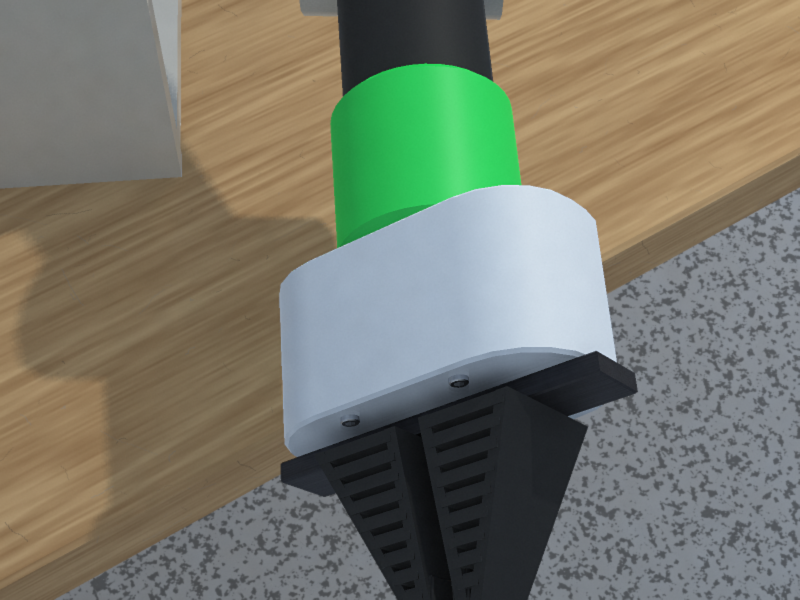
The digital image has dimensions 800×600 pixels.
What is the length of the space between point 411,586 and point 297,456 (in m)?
0.055

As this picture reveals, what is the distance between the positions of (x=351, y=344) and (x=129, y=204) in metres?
0.218

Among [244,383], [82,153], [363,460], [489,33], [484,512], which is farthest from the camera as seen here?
[489,33]

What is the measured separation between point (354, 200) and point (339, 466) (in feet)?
0.232

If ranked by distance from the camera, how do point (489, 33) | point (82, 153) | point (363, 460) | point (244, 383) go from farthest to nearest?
point (489, 33), point (82, 153), point (244, 383), point (363, 460)

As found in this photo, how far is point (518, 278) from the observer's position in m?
0.346

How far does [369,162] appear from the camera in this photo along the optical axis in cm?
38.3

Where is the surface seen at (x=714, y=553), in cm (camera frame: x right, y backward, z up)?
(29.1, -133.5, -23.4)

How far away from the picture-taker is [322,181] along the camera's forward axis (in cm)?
56.4

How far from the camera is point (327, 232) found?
21.64 inches

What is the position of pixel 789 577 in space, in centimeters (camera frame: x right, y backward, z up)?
(35.7, -132.2, -25.4)

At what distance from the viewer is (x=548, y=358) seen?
342 mm

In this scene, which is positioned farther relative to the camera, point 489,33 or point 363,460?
point 489,33

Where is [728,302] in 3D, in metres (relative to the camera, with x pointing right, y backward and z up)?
(0.340, -1.492, -0.003)

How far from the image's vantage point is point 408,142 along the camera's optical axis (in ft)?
1.247

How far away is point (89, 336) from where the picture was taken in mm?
523

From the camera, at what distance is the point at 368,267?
371 millimetres

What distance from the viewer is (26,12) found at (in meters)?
0.487

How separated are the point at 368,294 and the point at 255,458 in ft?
0.501

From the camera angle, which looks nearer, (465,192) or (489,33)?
(465,192)

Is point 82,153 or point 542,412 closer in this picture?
point 542,412

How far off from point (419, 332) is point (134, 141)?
0.229 meters

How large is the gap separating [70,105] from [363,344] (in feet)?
0.701
